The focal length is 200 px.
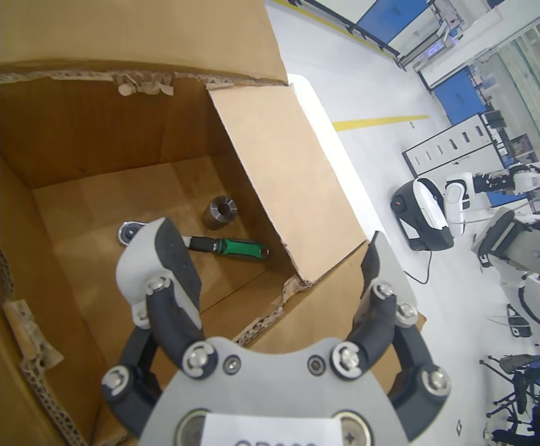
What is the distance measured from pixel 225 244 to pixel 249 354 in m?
0.240

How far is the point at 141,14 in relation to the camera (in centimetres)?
15.0

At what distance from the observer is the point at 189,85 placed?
0.189 meters

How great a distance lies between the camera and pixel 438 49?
11.691 feet

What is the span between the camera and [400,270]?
0.306 ft

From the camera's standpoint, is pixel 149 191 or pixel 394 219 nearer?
pixel 149 191

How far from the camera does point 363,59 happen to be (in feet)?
8.734

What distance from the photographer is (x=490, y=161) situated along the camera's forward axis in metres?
1.871

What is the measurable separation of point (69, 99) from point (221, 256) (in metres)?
0.232

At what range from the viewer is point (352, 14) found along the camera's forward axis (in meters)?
2.495

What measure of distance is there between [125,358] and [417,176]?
10.241 ft

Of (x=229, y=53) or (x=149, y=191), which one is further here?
(x=149, y=191)

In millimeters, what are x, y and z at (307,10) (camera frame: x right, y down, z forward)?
(394, -2506, 2212)

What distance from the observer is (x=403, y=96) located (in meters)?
3.140

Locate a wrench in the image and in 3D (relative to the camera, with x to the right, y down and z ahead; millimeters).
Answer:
(228, 248), at (-65, 37, 295)

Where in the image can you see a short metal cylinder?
[219, 213]

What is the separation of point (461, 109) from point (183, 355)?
243.09 inches

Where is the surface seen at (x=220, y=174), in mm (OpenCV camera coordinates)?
(-89, -82, 339)

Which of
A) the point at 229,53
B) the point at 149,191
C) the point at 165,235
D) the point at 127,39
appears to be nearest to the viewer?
the point at 165,235
